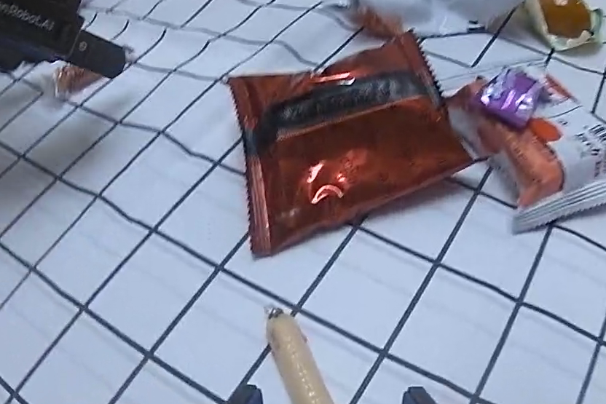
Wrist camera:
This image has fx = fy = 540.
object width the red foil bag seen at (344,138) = 0.092 m
